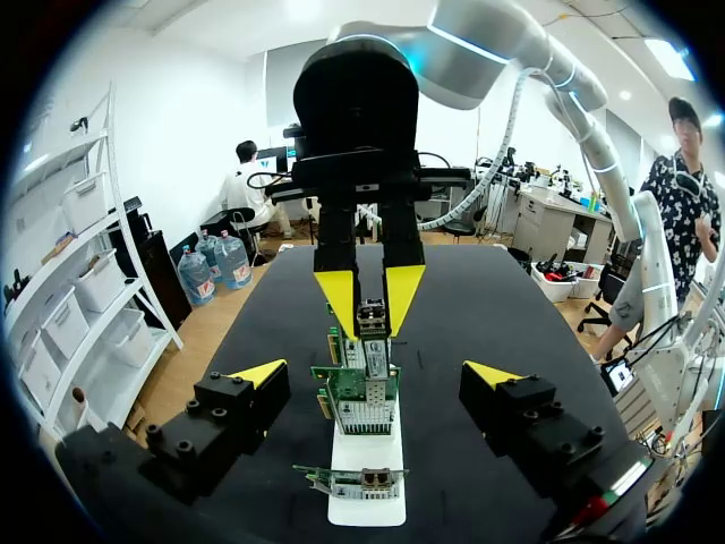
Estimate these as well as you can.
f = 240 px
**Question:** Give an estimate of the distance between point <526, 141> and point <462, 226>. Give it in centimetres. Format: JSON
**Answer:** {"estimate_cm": 183.9}

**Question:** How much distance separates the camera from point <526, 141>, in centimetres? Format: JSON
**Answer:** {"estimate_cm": 228.0}

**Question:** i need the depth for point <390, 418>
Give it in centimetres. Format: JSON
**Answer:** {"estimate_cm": 20.5}

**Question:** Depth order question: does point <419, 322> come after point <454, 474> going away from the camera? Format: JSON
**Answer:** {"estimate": true}

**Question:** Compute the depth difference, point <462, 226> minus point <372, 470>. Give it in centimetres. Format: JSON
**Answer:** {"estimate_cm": 186.8}

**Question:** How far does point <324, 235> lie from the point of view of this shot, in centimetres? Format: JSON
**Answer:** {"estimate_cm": 15.8}

